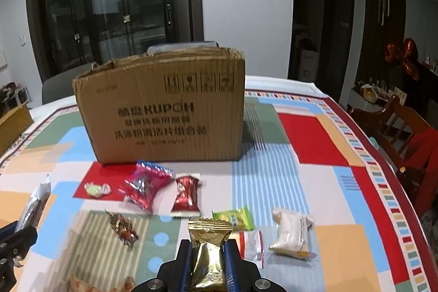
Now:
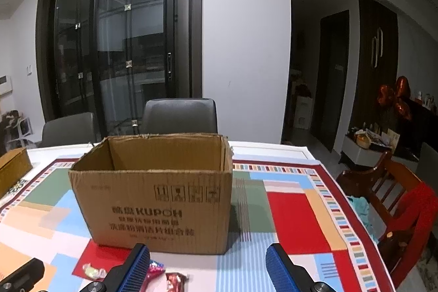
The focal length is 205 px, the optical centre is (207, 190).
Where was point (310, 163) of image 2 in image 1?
[319, 95]
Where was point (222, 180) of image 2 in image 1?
[236, 66]
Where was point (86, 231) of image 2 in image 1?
[90, 152]
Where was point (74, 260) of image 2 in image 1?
[76, 184]
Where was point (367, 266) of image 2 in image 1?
[386, 186]
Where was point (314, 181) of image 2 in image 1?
[324, 109]
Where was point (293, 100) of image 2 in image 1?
[298, 52]
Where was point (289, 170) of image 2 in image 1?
[298, 99]
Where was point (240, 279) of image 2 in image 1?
[259, 184]
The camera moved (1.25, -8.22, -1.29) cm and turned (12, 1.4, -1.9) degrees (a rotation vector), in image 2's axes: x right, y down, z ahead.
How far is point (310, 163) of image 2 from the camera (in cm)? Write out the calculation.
Match in image 1: (319, 95)
Lens distortion: too large to triangulate
Depth by eye: about 59.3 cm
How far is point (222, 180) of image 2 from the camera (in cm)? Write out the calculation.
Match in image 1: (236, 66)
Lens distortion: too large to triangulate
Depth by eye: about 23.5 cm
